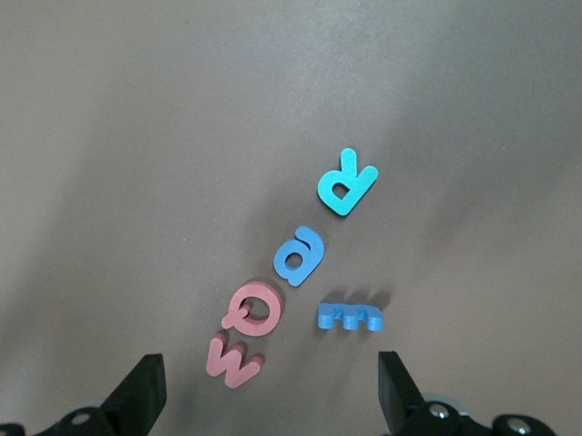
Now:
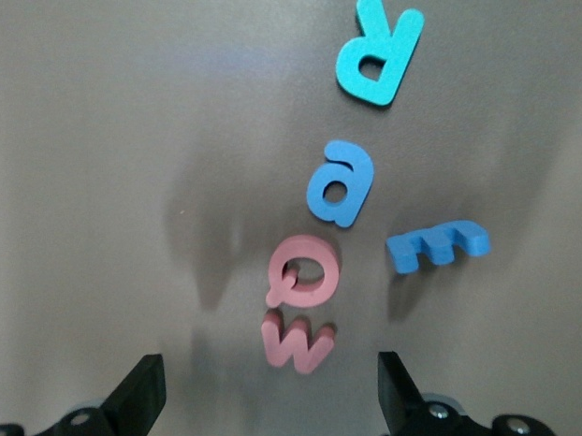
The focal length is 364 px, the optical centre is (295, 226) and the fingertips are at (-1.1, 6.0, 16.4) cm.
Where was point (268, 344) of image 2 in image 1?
[211, 356]
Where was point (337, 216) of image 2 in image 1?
[290, 277]
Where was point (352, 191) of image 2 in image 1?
[305, 263]
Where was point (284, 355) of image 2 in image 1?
[220, 368]
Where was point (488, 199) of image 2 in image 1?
[392, 297]
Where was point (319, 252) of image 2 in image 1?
[270, 298]
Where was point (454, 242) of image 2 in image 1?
[362, 319]
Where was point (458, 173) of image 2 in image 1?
[378, 273]
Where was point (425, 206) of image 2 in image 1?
[351, 288]
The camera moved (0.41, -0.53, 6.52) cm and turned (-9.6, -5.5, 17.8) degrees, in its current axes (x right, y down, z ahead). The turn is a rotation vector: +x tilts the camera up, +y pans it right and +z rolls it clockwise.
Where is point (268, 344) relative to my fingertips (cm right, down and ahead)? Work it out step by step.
Same point in image 1: (211, 356)
Lens distortion: small
Corrected for the turn = (211, 356) rotated by (9.6, 5.5, -17.8) degrees = (282, 303)
Shift in y = 303 - 344 = -41 px
Pixels from centre = 303 - 226 = 77 px
Depth = (focal length * move down - pixels from centre * move ahead) / shift = (364 * (-0.53) - 77 * 6.52) / (-41) = (-192.92 - 502.04) / (-41) = -694.96 / (-41) = 17.0 cm
Right of the camera = (x - centre x) * depth / focal length = (268 - 295) * 17.0 / 364 = -1.3 cm
Down from the camera = (y - centre y) * depth / focal length = (344 - 226) * 17.0 / 364 = 5.5 cm
Offset = (right, down, depth) - fingertips = (-1.3, 5.5, 17.0) - (-1.1, 6.0, 16.4) = (-0.2, -0.5, 0.6) cm
Between the fingers? maybe
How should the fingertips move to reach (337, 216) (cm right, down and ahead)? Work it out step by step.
Same point in image 1: (290, 277)
Lens distortion: small
Corrected for the turn = (290, 277) rotated by (9.6, 5.5, -17.8) degrees = (331, 210)
Shift in x = 331 - 337 = -6 px, too small to triangulate
Depth by eye: about 15.1 cm
Right of the camera = (x - centre x) * depth / focal length = (337 - 295) * 15.1 / 364 = 1.7 cm
Down from the camera = (y - centre y) * depth / focal length = (216 - 226) * 15.1 / 364 = -0.4 cm
Offset = (right, down, depth) - fingertips = (1.7, -0.4, 15.1) - (-1.1, 6.0, 16.4) = (2.8, -6.4, -1.3) cm
Between the fingers? no
